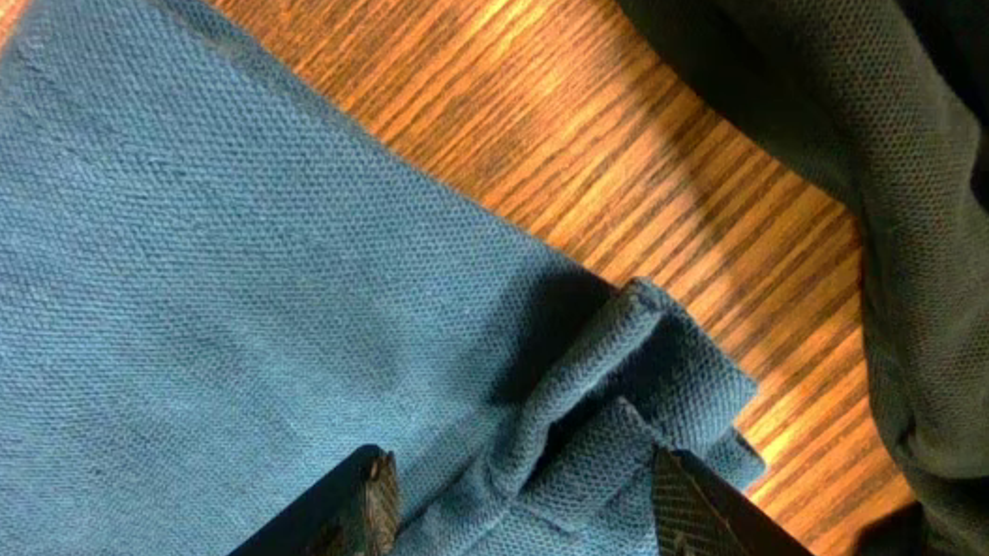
How far must the end effector move forward until its tips are level with the dark grey-green garment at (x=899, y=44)?
A. 2.0 centimetres B. 1.0 centimetres
A. 2.0 centimetres
How far must the end effector move forward until its tips are level with the blue cloth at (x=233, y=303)?
A. 2.1 centimetres B. 0.6 centimetres C. 1.1 centimetres
A. 2.1 centimetres
In the wrist camera image, what side-to-side and up-down translation aligns the tool tip with the blue cloth?
A. 5.1 centimetres left, 1.9 centimetres up B. 5.1 centimetres right, 1.9 centimetres up
A. 5.1 centimetres left, 1.9 centimetres up
